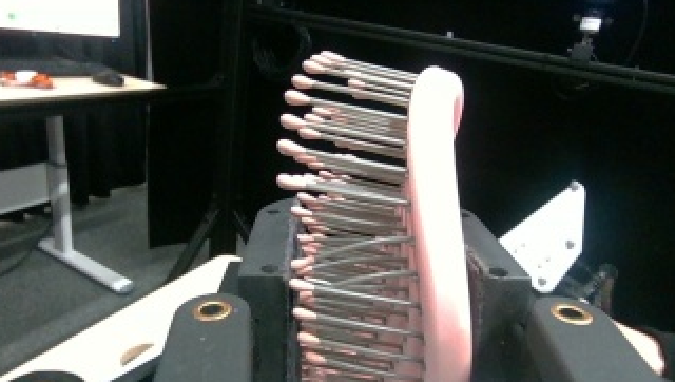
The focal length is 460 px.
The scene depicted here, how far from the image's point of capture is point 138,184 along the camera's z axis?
8.019 ft

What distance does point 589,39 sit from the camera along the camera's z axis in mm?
1123

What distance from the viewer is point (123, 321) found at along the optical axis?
538 millimetres

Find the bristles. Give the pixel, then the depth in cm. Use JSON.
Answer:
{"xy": [340, 262], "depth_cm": 8.7}

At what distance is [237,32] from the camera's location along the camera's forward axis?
1.433 meters

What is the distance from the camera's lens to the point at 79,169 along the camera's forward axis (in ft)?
6.793

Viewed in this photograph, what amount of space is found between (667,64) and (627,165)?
24.4 centimetres

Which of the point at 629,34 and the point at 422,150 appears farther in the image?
the point at 629,34

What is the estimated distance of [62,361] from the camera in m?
0.467

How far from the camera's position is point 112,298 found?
157.2 cm

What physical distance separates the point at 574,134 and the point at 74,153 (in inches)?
77.66

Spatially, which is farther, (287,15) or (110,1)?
(110,1)

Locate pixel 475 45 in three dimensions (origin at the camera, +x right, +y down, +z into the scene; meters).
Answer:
(0.351, -0.370, 1.194)

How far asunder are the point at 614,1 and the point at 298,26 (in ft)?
2.710

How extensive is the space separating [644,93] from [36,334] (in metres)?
1.807

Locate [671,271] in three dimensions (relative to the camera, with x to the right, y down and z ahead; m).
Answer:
(0.841, 0.203, 1.165)

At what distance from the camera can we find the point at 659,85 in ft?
3.410
